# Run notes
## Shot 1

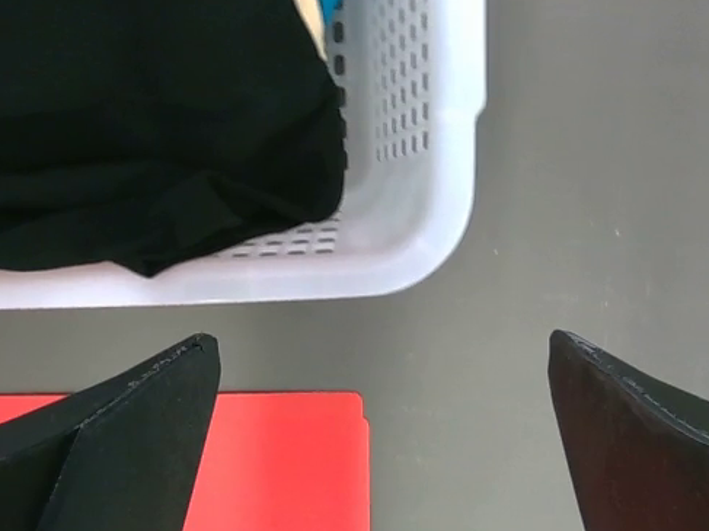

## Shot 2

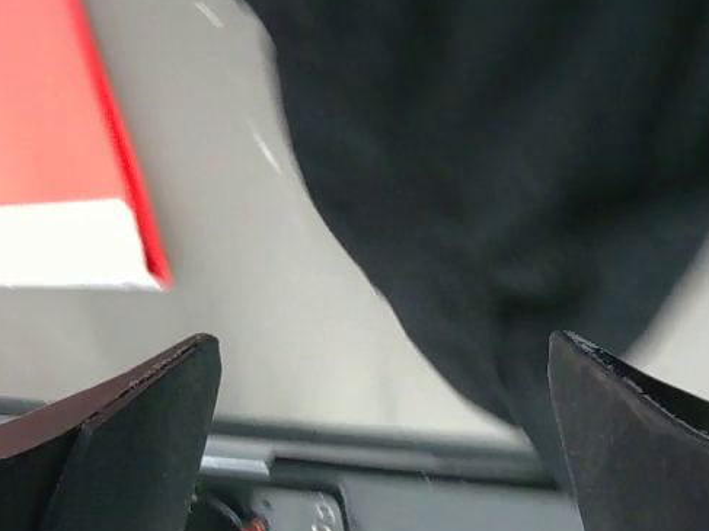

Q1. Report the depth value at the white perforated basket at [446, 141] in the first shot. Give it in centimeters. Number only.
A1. 18.9

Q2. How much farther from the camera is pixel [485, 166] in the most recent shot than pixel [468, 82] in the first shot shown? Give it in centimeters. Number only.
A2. 3.9

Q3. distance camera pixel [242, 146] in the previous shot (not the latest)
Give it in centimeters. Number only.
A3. 23.0

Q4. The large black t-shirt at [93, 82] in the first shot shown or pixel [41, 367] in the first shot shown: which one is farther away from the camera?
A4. pixel [41, 367] in the first shot shown

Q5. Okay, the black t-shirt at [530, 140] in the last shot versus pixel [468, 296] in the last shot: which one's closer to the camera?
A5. black t-shirt at [530, 140] in the last shot

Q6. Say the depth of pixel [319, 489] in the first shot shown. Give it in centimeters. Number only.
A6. 31.8

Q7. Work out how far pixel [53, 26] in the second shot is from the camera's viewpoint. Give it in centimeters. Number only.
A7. 24.8

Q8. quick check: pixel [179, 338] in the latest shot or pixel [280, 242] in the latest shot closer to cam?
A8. pixel [280, 242] in the latest shot

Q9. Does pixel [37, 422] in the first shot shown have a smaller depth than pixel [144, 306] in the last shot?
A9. yes

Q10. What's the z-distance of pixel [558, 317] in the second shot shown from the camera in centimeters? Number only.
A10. 25.3

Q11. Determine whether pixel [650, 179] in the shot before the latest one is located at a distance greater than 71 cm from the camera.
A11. no

